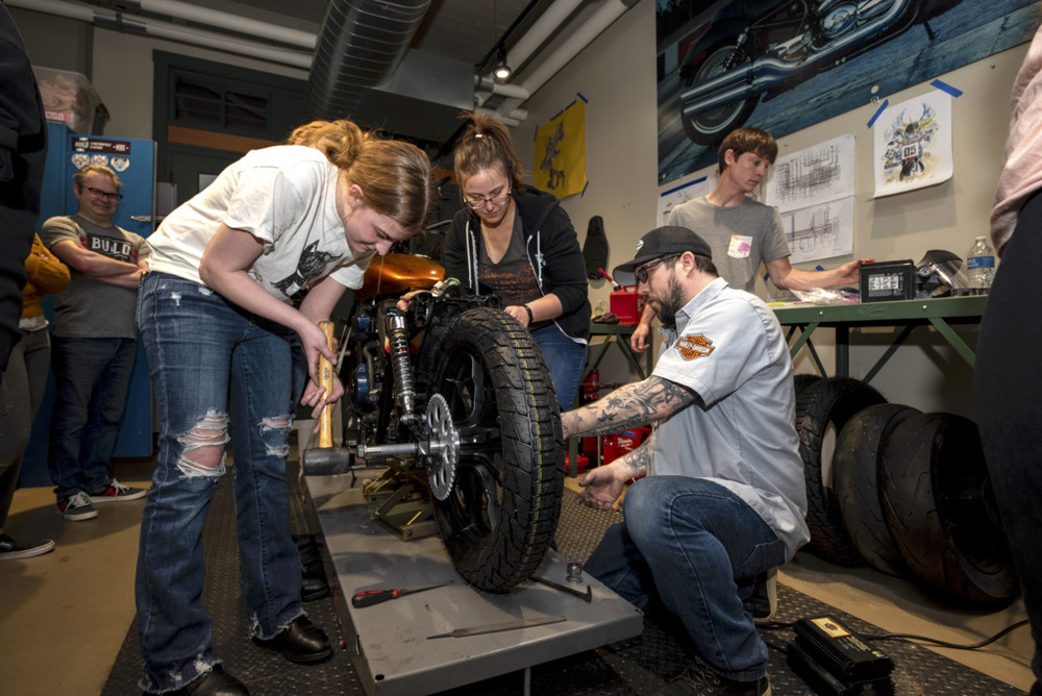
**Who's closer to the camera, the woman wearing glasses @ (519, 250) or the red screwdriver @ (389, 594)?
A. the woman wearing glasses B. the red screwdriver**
B

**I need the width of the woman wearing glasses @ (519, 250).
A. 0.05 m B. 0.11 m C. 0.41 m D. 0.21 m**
C

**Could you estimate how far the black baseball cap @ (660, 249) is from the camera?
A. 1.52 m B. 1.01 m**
A

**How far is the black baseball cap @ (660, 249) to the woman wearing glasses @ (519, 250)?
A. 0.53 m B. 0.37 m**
A

